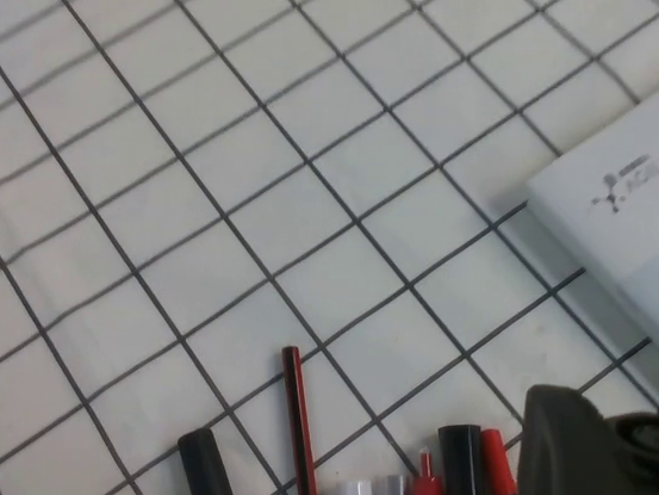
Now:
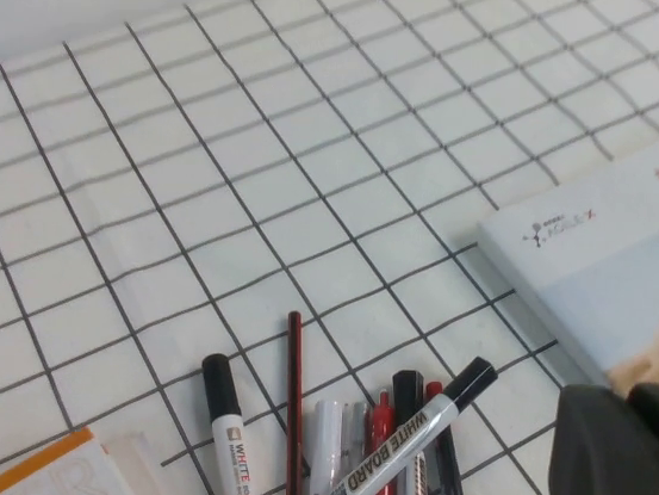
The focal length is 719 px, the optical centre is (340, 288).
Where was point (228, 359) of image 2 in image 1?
[211, 427]
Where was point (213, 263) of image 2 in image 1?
[176, 282]
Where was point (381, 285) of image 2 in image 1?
[402, 285]
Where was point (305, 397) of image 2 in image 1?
[319, 467]
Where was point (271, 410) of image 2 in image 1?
[277, 492]
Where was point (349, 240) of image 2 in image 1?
[351, 222]
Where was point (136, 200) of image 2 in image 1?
[62, 203]
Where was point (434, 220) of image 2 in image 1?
[463, 175]
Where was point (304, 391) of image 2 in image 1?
[316, 459]
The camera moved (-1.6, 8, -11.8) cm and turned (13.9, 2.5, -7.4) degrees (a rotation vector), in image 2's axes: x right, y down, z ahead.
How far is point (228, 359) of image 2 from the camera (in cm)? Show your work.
In image 1: (211, 427)
Lens distortion: small
With the camera's turn undone = (211, 427) rotated by (-13.9, -2.5, 7.4) degrees = (136, 600)
Parallax in y = 600 - 359 = 241 px
Pixels from centre = 600 - 288 = 312 px
Depth = (focal length * move down - pixels from centre * move ahead) / parallax = (719 * 8 - 312 * (-11.8)) / 241 = (5752 - (-3681.6)) / 241 = 9433.6 / 241 = 39.1 cm
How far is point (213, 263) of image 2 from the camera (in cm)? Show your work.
In image 1: (176, 282)
Lens distortion: small
With the camera's turn undone = (176, 282) rotated by (-13.9, -2.5, 7.4) degrees = (129, 436)
Parallax in y = 436 - 263 = 173 px
Pixels from centre = 436 - 288 = 148 px
Depth = (focal length * move down - pixels from centre * move ahead) / parallax = (719 * 8 - 148 * (-11.8)) / 173 = (5752 - (-1746.4)) / 173 = 7498.4 / 173 = 43.3 cm
